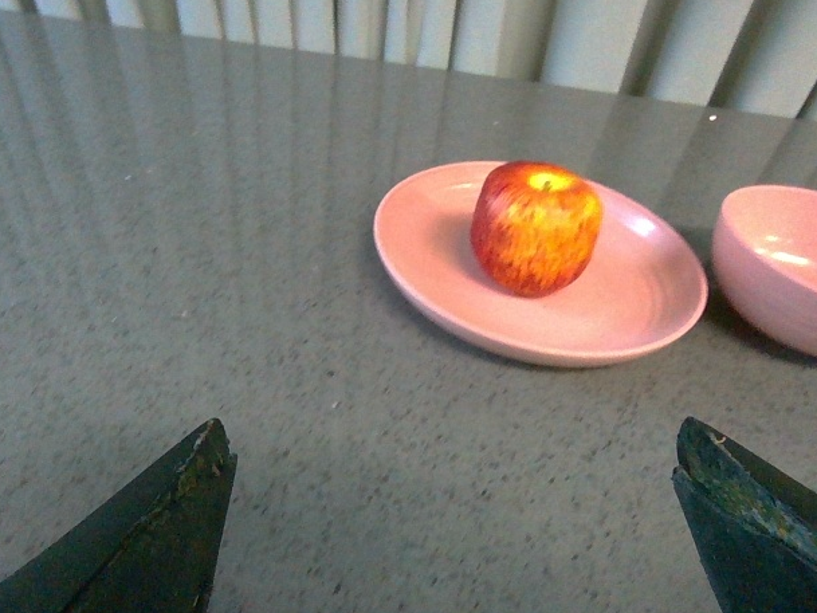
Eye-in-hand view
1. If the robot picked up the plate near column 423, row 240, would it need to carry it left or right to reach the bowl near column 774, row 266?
right
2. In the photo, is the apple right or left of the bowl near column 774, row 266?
left
